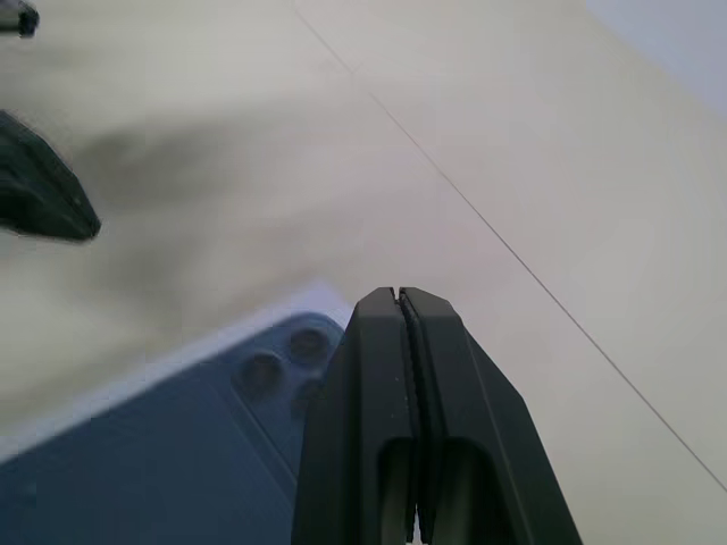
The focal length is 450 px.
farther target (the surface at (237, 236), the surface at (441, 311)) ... surface at (237, 236)
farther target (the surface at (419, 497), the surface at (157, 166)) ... surface at (157, 166)
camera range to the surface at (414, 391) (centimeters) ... 6.8
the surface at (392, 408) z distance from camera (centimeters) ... 6.2
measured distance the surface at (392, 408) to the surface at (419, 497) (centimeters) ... 1.5
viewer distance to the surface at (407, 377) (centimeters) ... 6.9
